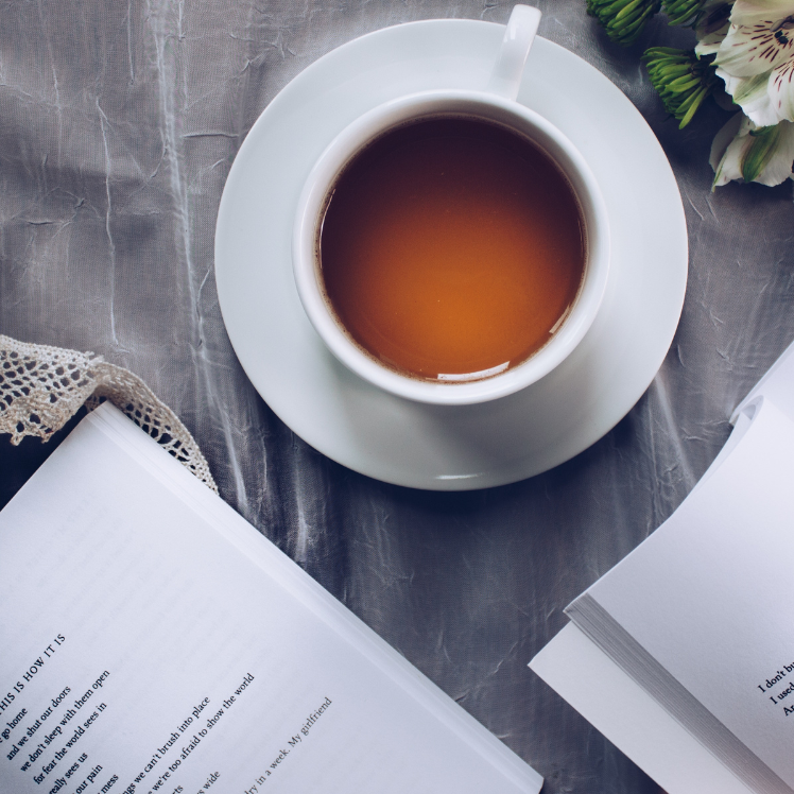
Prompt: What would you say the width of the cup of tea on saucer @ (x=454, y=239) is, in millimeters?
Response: 104

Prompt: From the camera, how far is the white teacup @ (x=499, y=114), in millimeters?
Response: 283

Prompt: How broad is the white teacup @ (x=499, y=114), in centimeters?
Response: 9.2

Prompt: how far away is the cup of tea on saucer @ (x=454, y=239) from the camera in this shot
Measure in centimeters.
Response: 32.1

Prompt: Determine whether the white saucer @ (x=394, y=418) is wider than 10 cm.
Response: Yes.

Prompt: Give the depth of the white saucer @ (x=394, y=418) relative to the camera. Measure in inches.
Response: 12.4

